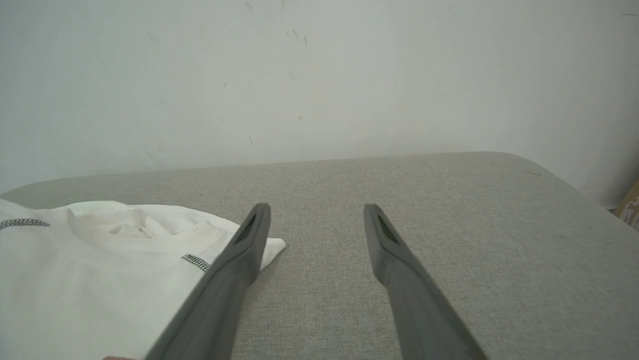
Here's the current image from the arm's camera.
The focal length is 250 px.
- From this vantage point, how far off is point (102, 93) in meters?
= 0.525
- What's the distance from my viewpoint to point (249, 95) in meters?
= 0.533
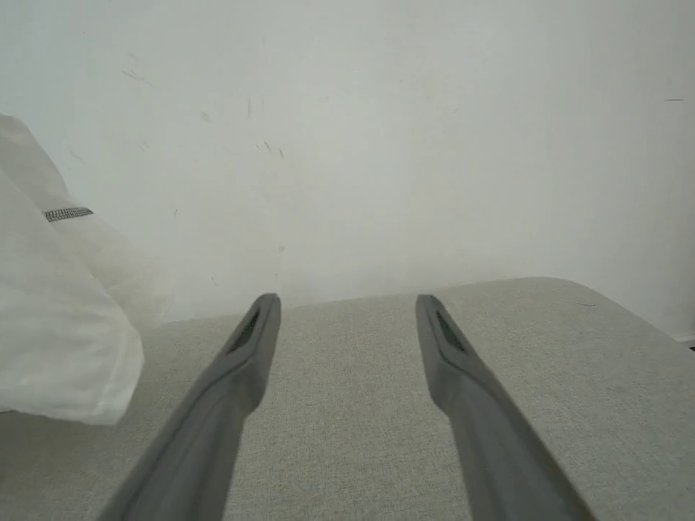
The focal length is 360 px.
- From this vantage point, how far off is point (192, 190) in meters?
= 0.550
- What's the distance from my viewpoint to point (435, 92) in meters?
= 0.526
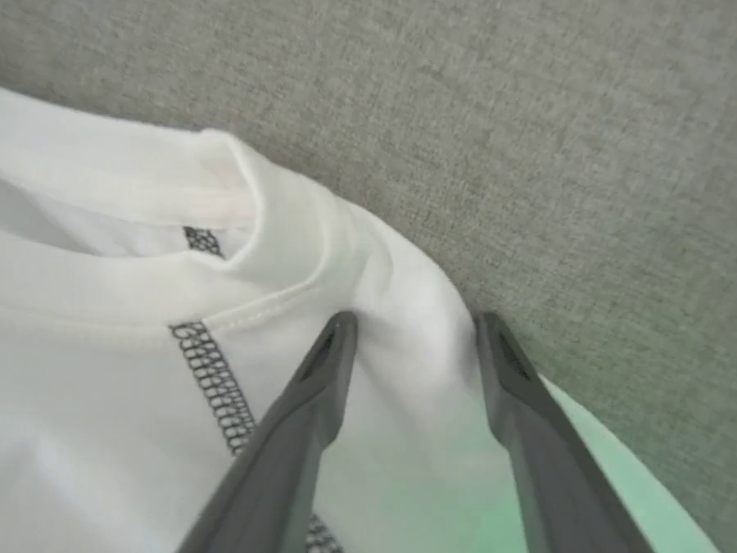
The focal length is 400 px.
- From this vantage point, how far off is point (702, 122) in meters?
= 0.077
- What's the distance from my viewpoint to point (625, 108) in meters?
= 0.081
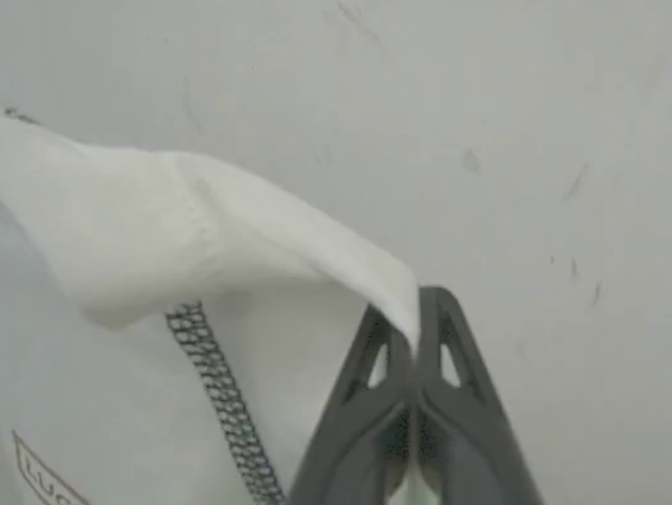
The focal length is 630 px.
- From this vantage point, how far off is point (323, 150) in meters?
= 0.400
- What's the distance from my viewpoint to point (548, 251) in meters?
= 0.376
